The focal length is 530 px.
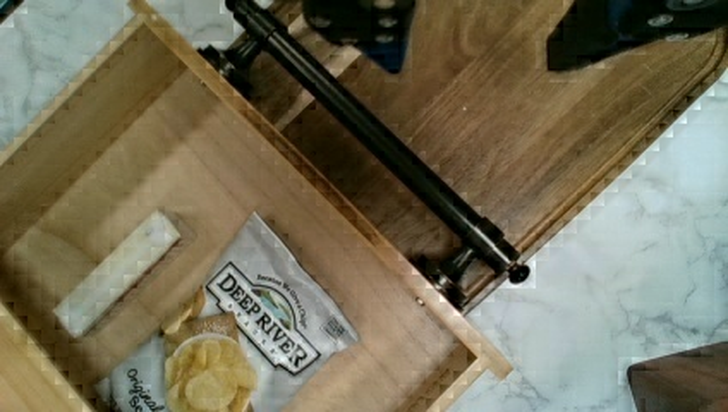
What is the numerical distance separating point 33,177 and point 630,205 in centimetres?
48.0

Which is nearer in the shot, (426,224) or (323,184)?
(323,184)

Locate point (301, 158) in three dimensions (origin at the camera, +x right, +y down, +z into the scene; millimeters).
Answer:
(-49, -29, 369)

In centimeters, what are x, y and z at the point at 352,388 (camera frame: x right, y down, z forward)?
(-1.5, 14.9, 42.0)

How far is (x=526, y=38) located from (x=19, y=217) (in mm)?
447

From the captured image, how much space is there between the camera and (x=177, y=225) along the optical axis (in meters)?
0.432

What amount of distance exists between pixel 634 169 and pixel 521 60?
130 mm

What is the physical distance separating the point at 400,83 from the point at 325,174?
10.2cm

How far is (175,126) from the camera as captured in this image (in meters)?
0.455

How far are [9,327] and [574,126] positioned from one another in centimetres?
43.5

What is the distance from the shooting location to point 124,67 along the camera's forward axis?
0.397 meters

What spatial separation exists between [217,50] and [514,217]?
263 millimetres

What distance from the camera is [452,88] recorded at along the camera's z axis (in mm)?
450

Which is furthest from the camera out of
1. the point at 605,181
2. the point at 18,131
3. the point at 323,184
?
the point at 18,131

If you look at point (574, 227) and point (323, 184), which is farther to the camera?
point (574, 227)

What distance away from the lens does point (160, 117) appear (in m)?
0.457

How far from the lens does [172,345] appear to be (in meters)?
0.403

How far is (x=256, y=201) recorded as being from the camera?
44.4 cm

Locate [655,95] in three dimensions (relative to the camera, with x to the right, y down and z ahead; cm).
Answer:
(22.9, -8.5, 43.0)

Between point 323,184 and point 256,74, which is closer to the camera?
point 323,184

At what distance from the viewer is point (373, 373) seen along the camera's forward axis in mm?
420

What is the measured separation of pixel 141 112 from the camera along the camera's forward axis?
0.455 m

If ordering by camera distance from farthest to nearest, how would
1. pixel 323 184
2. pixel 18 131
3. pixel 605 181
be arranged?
1. pixel 18 131
2. pixel 605 181
3. pixel 323 184
